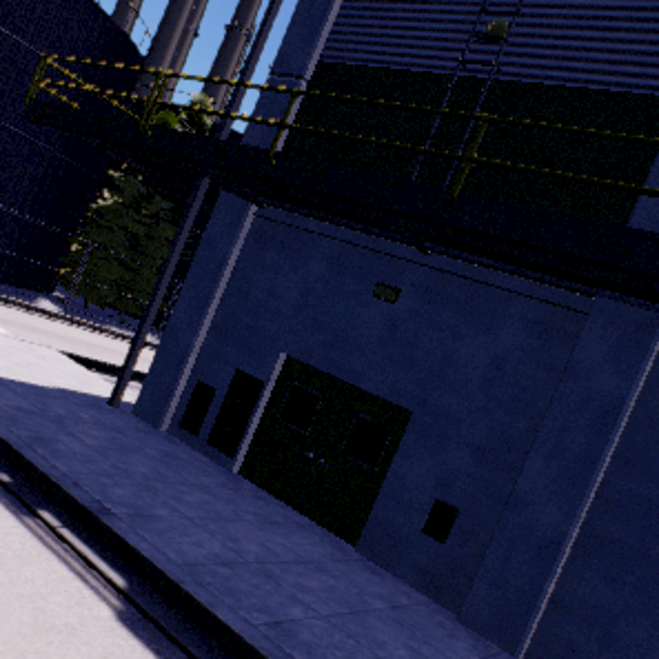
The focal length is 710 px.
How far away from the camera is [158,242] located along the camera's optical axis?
1499 inches

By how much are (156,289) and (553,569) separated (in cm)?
924

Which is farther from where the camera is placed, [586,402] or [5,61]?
[5,61]

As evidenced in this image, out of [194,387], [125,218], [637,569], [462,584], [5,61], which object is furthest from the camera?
[125,218]

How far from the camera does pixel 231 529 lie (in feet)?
31.7

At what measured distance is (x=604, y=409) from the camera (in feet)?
30.6

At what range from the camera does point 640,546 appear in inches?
348

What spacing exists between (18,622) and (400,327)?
742 cm

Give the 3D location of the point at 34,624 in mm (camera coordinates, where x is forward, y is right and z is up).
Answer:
(5857, -2503, -2521)

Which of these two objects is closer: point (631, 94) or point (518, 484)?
point (518, 484)

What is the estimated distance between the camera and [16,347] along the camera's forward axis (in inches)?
654

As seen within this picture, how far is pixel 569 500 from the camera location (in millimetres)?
9272

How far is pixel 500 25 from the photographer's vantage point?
1203 centimetres

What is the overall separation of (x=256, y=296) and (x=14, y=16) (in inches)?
819

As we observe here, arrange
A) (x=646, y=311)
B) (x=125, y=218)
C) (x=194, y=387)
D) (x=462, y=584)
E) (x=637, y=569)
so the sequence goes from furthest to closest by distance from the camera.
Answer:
(x=125, y=218) → (x=194, y=387) → (x=462, y=584) → (x=646, y=311) → (x=637, y=569)

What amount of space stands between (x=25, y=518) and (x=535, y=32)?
1032 cm

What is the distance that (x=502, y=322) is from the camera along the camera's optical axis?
10.7 metres

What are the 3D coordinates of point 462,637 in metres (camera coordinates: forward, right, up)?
(9.07, 1.75, -4.09)

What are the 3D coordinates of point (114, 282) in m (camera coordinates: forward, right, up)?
(35.27, -10.60, 2.15)

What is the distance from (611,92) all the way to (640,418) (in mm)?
4848

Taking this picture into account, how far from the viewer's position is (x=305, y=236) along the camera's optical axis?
13.4m

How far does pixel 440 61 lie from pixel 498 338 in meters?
5.17

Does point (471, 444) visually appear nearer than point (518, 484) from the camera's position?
No
